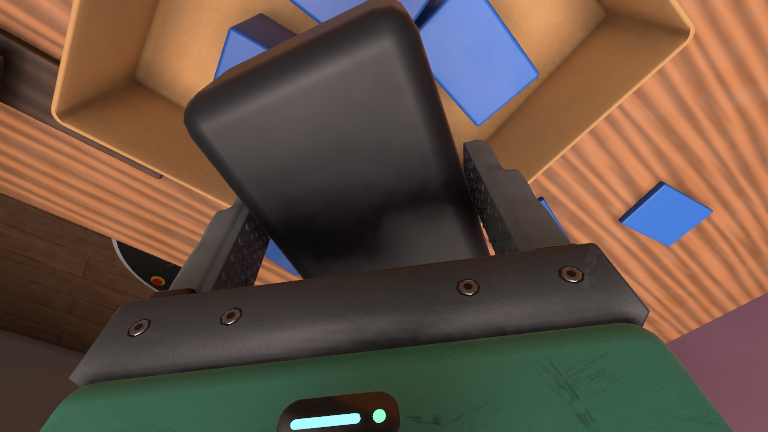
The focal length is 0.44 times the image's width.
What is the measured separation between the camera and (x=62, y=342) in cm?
190.5

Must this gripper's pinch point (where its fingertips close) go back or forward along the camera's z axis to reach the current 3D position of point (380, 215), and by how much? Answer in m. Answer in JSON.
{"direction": "back", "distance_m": 0.036}

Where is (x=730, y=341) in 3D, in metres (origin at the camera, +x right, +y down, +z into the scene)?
(1.014, 0.367, 1.028)

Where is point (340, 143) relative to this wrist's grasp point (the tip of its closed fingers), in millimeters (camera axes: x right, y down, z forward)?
(-6, -4, -53)

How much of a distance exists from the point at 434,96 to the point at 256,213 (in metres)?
0.074

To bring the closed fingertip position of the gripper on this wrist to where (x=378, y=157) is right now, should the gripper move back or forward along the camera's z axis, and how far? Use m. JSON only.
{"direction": "back", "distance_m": 0.049}

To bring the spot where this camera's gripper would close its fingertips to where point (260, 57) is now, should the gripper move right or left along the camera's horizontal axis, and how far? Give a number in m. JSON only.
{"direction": "left", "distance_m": 0.034}

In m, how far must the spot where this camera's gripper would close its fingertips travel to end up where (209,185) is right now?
0.288

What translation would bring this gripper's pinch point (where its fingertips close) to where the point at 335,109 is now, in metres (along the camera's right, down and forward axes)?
(-0.007, -0.013, -0.059)

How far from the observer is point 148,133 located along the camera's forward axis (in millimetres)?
381

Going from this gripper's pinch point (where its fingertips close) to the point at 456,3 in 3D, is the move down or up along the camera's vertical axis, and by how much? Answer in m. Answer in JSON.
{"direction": "up", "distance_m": 0.162}

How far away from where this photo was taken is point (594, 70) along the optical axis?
1.230 ft

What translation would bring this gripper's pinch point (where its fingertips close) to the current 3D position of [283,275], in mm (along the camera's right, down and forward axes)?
(-177, 128, 482)

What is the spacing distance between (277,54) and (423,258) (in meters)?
0.088

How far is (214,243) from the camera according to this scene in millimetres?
119

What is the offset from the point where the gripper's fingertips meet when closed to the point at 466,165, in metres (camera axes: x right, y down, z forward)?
(0.043, -0.003, -0.013)

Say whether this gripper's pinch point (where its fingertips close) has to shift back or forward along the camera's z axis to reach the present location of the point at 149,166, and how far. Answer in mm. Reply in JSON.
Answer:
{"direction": "forward", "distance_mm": 190}

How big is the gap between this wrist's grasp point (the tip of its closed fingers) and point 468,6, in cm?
22.6

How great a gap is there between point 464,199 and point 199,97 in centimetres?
9.3

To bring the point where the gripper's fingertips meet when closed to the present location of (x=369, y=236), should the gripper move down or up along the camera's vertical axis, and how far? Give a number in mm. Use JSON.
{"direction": "down", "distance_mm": 27}
